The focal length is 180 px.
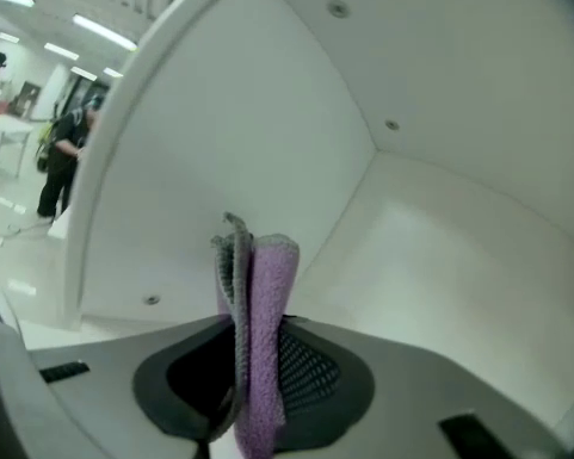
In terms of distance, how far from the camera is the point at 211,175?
122 mm

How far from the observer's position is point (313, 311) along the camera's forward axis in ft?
0.78

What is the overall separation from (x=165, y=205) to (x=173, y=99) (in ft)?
0.24

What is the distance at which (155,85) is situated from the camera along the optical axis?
2.77 inches

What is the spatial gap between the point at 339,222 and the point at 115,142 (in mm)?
257

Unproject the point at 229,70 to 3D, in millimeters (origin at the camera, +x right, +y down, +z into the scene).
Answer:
(-35, -109, 94)

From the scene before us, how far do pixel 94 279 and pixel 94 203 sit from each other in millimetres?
65

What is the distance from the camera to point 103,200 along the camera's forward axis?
7.8 cm

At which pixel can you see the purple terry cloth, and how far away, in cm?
[265, 306], 9.1 cm

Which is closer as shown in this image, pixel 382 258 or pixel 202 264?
pixel 202 264

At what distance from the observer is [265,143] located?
0.14 metres

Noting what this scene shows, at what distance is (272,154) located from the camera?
0.484 ft

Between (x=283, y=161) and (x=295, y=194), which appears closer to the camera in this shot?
(x=283, y=161)

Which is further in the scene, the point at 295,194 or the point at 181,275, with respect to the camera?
the point at 295,194

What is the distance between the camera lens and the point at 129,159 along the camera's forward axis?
80 millimetres

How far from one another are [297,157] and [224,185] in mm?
77

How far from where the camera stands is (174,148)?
0.10m

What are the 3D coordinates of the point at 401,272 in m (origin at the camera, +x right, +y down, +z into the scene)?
(0.132, 0.049, 0.193)
